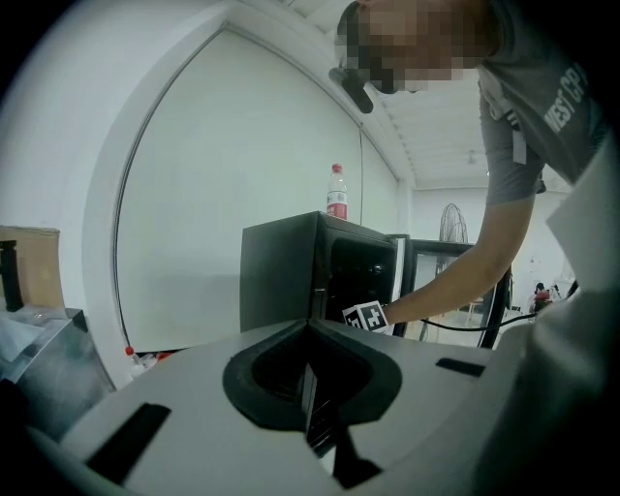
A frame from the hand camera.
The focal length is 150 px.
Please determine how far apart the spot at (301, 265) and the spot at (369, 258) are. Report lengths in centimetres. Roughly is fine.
The distance from the spot at (301, 265) to the spot at (369, 258) is 31 centimetres.
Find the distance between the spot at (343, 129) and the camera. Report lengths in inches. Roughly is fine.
The spot at (343, 129) has a depth from the camera of 48 inches.
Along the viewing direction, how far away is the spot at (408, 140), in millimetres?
The depth of the spot at (408, 140) is 1854 millimetres.
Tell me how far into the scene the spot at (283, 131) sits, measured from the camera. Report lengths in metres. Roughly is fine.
The spot at (283, 131) is at a depth of 0.77 metres.
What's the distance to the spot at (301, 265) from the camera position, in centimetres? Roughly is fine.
The spot at (301, 265) has a depth from the camera of 21 centimetres.
